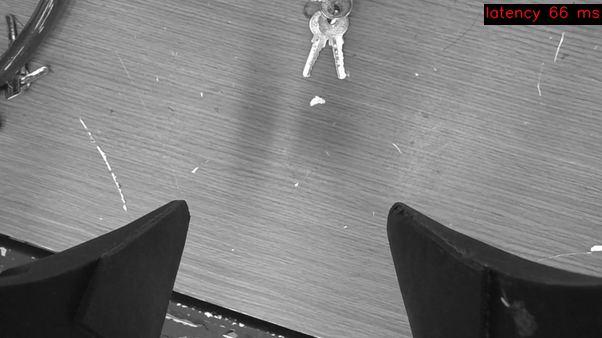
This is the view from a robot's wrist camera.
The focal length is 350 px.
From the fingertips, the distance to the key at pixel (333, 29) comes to 5.3 inches.
